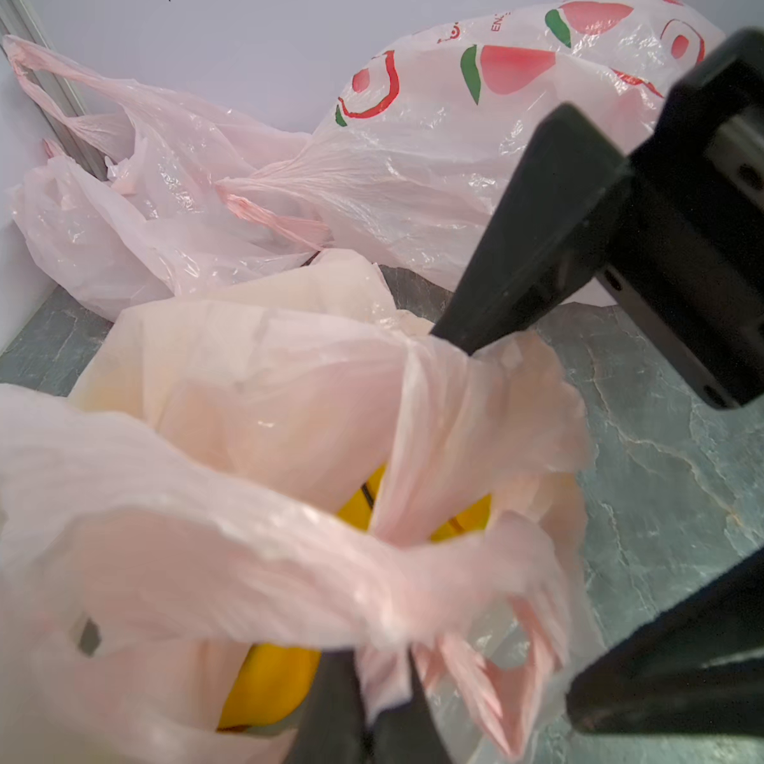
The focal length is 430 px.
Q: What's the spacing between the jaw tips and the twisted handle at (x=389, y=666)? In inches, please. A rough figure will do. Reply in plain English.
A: Distance from the fingertips to the twisted handle at (x=389, y=666): 1 in.
